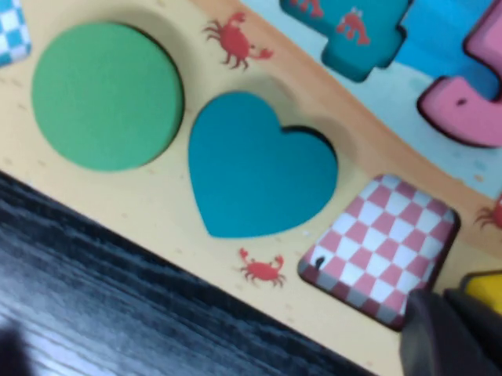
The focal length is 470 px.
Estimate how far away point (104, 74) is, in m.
0.073
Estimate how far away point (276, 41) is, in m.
0.076
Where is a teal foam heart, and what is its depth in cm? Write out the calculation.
Position in the image: (255, 176)
Opposite edges: (255, 95), (270, 234)
Span in the image = sqrt((270 - 255)^2 + (234 - 95)^2) = 140 px
Actual span ≈ 2.4 cm
Depth = focal length * actual span / span in the image = 470 * 2.4 / 140 = 8.1 cm
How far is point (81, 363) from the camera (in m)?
0.122
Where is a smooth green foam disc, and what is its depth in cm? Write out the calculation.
Position in the image: (106, 94)
Opposite edges: (101, 21), (114, 170)
Span in the image = sqrt((114 - 101)^2 + (170 - 21)^2) = 150 px
Actual span ≈ 2.3 cm
Depth = focal length * actual span / span in the image = 470 * 2.3 / 150 = 7.2 cm
